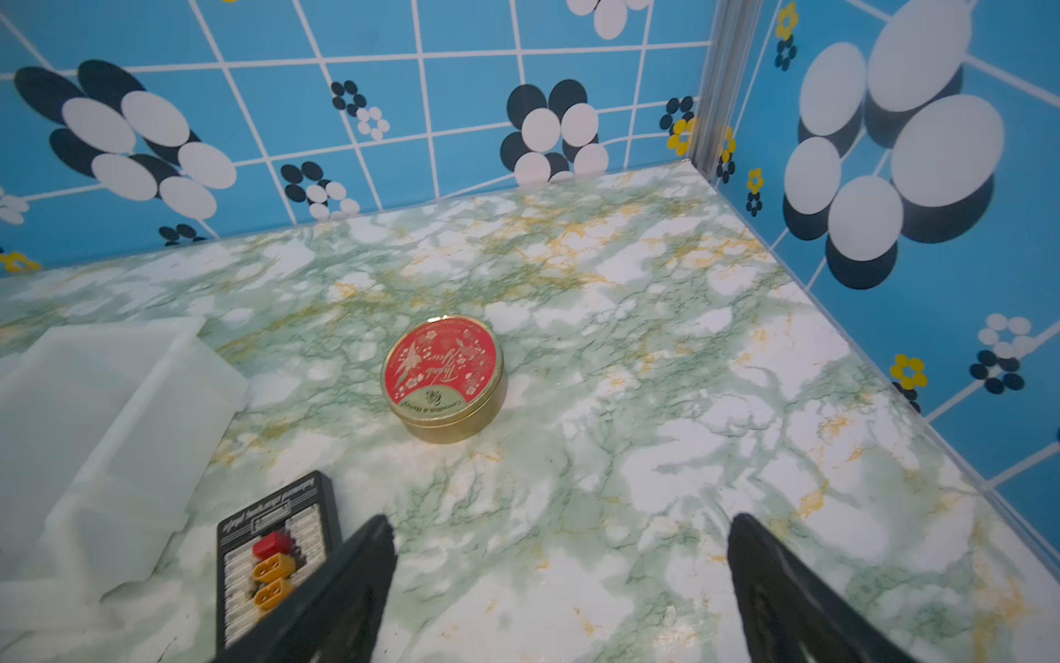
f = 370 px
Question: Before I do anything, I need to know how wide the red-lidded tin is. Roughly is fine.
Answer: 4 inches

Question: How far is the connector board from where the picture was taken? Roughly is fine.
Answer: 9 inches

Question: Depth estimate for the red-lidded tin, please. Roughly is fine.
Answer: 12 inches

Question: So how far is the red-lidded tin at (444,376) from the connector board at (270,548)? Roughly is fine.
Answer: 6 inches

